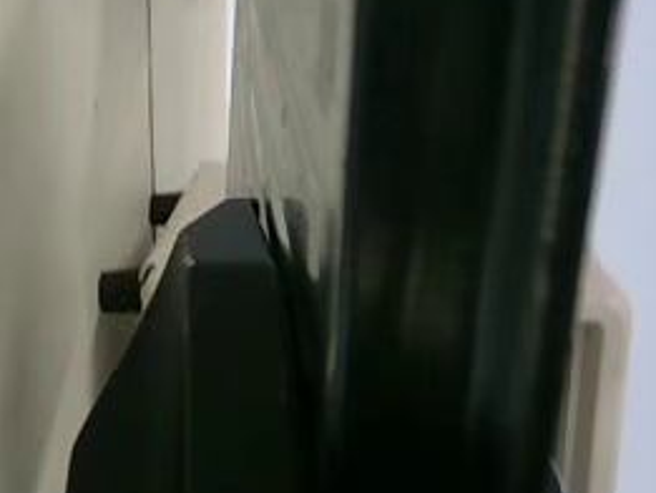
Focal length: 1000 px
depth at pixel 237,403 (mm)	65
depth to pixel 219,436 (mm)	64
depth to pixel 202,335 (mm)	69
